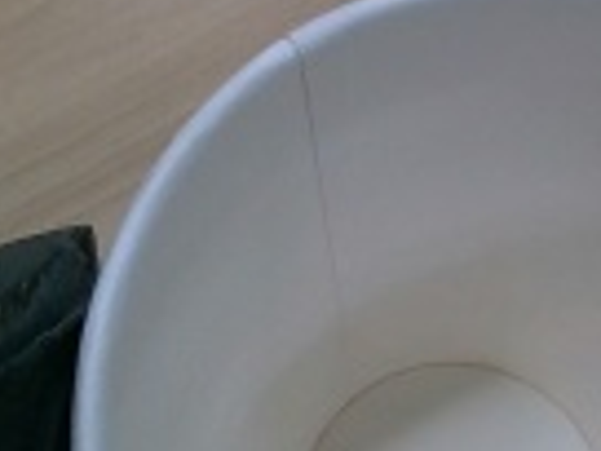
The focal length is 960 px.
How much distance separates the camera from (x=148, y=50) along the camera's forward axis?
0.744 ft

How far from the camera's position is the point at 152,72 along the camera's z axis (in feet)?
0.74

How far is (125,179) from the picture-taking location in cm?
21.4

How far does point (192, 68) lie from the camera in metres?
0.23

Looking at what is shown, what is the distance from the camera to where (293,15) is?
230 millimetres
